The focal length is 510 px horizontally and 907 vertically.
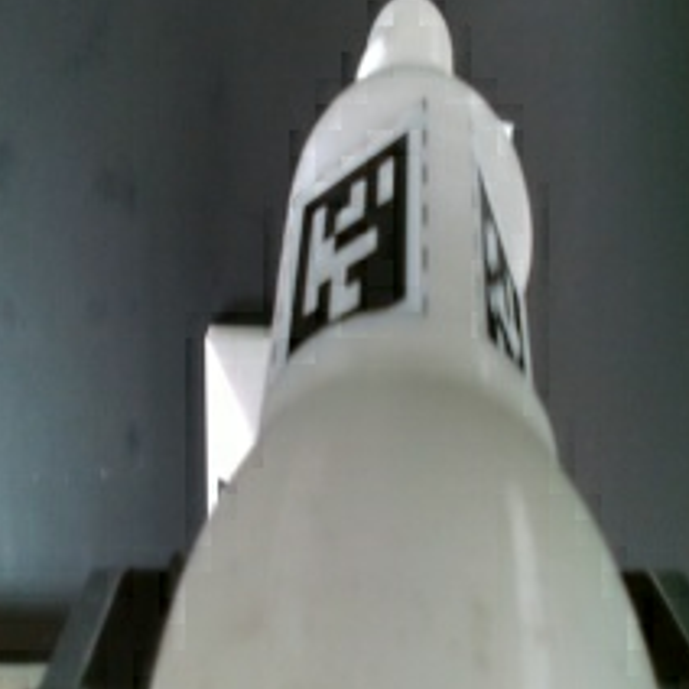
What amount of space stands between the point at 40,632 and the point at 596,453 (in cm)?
25.3

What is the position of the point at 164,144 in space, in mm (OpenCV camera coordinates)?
(-71, -44, 202)

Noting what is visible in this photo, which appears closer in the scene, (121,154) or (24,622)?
(121,154)

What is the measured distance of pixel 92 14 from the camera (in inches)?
7.60

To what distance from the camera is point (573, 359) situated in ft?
0.758

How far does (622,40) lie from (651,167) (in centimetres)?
3.4

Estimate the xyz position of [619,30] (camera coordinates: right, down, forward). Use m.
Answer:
(0.114, -0.073, 0.212)

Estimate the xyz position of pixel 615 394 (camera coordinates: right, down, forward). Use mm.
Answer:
(124, 13, 236)

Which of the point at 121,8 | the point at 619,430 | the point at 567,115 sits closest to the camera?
the point at 121,8

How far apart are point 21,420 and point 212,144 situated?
0.102 metres

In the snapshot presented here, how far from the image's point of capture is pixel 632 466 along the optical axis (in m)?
0.242

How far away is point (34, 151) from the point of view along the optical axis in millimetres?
198

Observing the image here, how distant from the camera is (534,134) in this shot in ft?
0.705

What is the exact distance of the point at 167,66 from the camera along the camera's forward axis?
0.198 m

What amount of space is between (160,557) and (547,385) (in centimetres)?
17.7

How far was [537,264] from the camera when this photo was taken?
22.3cm

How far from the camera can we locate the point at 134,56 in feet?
0.644

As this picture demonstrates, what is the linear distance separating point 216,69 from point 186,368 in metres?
0.069

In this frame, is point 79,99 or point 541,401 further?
point 541,401

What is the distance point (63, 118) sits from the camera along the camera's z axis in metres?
0.197

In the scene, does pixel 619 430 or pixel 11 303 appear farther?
pixel 619 430

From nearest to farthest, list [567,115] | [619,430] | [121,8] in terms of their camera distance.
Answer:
1. [121,8]
2. [567,115]
3. [619,430]

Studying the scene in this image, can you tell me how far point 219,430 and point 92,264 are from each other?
63 mm
